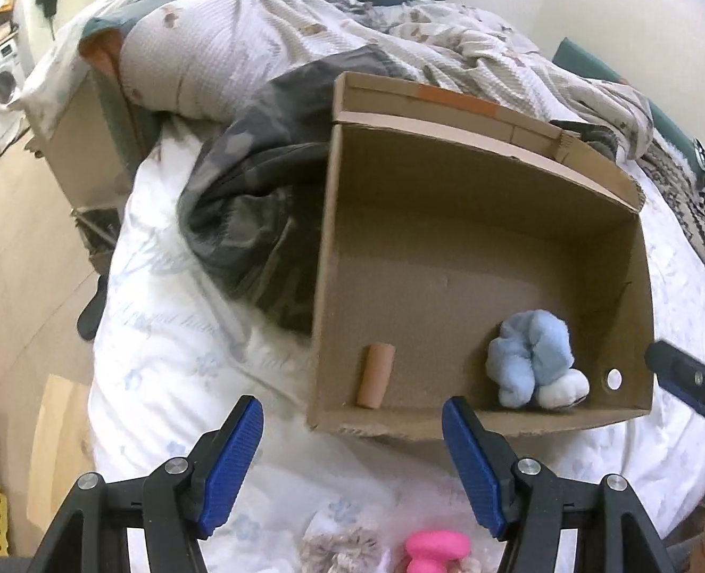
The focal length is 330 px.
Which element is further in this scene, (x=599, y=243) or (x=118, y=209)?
(x=118, y=209)

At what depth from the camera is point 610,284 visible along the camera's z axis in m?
0.251

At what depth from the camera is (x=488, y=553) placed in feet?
0.595

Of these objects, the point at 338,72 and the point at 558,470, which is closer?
the point at 558,470

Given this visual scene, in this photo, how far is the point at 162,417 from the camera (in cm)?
20.7

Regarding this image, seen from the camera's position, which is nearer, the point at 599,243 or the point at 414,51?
the point at 599,243

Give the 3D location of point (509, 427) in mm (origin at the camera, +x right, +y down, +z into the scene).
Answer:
(99, 86, 174)

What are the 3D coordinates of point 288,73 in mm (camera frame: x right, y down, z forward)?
(-73, -249, 318)

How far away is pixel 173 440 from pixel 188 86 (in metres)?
0.391

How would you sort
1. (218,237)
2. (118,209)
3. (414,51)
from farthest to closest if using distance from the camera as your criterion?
(118,209), (414,51), (218,237)

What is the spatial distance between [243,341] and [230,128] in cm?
19.6

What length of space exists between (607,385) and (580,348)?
0.053m

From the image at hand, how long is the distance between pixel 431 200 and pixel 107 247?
33.43 inches

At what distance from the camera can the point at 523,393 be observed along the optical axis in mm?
223

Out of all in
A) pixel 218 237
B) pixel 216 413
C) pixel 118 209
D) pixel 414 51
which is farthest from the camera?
pixel 118 209

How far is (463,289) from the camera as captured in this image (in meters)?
0.282

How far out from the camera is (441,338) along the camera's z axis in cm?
26.7

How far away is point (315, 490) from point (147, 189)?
0.380 meters

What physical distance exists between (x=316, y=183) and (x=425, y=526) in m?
0.309

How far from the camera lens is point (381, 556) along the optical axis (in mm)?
158

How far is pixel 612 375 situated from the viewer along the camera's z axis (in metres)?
0.232

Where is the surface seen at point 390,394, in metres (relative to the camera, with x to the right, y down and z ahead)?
(0.031, 0.086, 0.249)

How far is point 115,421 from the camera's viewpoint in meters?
0.197
